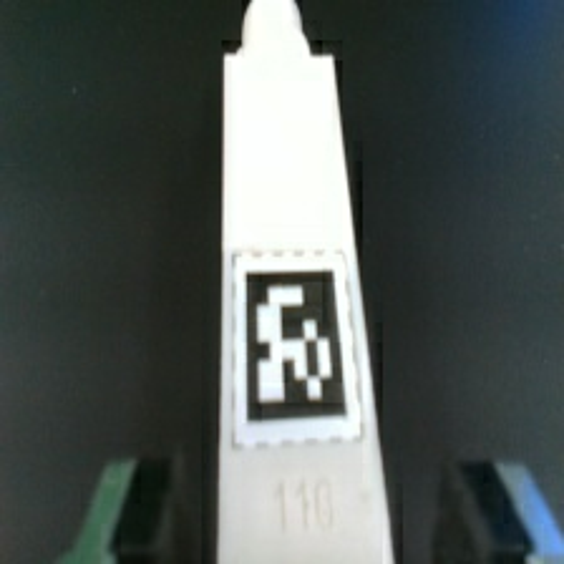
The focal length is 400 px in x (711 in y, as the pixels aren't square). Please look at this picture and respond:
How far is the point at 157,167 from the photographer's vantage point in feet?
0.44

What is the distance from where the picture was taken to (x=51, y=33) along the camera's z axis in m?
0.15

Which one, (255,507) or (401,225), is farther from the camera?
(401,225)

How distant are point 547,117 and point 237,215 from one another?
0.13 m

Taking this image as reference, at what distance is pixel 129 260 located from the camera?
123mm

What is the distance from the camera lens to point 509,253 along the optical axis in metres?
0.13

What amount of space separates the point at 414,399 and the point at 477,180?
0.06m

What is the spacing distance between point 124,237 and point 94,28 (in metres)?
0.06

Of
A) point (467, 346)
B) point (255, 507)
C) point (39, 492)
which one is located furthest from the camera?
point (467, 346)

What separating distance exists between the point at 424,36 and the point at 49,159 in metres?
0.15

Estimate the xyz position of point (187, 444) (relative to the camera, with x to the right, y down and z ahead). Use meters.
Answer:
(-0.026, 0.025, 0.105)

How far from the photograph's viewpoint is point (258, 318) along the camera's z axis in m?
0.09

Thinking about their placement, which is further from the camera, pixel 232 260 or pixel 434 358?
pixel 434 358

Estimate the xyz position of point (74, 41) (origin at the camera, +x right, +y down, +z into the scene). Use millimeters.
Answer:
(-81, -51, 153)

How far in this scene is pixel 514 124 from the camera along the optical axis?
15.5 centimetres

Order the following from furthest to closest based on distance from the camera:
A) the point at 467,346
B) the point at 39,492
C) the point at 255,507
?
the point at 467,346 > the point at 39,492 > the point at 255,507

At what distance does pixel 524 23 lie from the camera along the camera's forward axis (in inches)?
7.00

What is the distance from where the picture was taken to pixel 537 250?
135mm

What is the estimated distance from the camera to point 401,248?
0.431 ft

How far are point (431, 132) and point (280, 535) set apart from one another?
0.11 metres

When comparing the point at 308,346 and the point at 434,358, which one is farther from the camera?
the point at 434,358

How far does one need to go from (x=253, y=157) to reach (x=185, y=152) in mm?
47

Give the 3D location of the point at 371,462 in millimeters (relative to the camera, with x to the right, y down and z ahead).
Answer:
(17, 21, 79)
